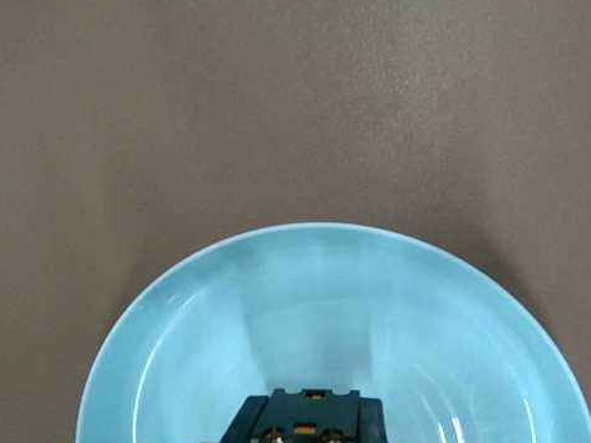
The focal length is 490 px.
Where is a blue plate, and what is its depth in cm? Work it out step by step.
Pixel: (291, 306)
Endpoints: (111, 332), (581, 394)
Size in pixels = sqrt((581 - 111)^2 + (394 - 332)^2) = 474 px
Actual size ≈ 16.3 cm
Distance = focal length * actual size / size in pixels = 490 * 16.3 / 474 = 16.9 cm
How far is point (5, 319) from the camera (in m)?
0.197
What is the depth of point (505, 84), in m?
0.166
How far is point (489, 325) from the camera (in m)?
0.169
